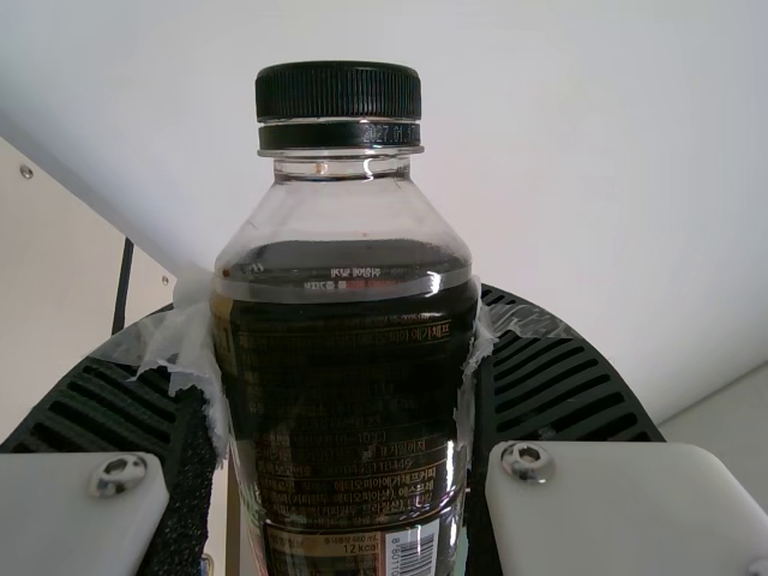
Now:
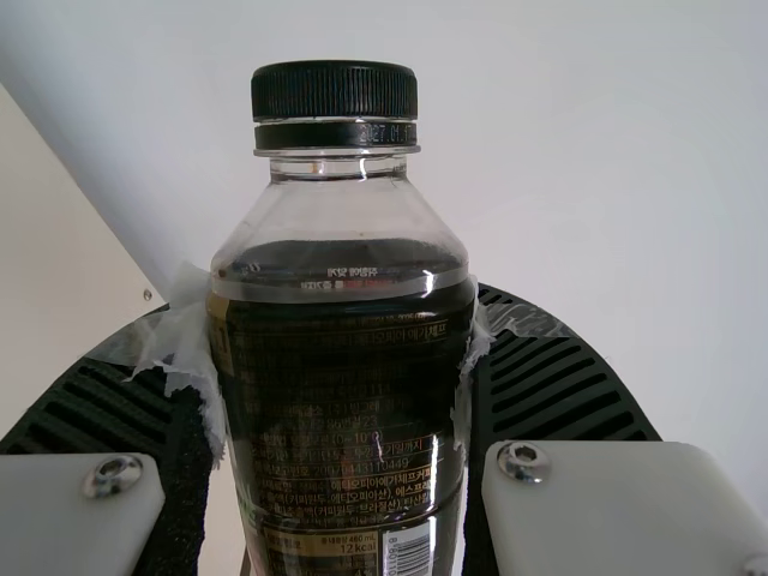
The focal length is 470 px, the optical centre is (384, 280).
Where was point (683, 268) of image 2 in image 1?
[651, 46]
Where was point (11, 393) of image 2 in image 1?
out of view
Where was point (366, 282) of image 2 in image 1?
moved
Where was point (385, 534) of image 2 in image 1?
moved
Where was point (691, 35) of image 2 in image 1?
out of view
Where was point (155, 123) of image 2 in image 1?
out of view
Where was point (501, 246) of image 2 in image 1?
[435, 46]
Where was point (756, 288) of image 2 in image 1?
[734, 62]
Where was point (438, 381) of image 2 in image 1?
on the gripper
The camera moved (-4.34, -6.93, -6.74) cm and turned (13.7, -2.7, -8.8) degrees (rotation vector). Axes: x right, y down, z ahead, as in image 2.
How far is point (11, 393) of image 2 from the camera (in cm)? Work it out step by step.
In image 1: out of view, so can't triangulate
Depth by eye ~ 41.4 cm
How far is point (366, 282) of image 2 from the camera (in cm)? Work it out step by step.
In image 1: it moved, so can't triangulate
Depth by eye ~ 8.8 cm
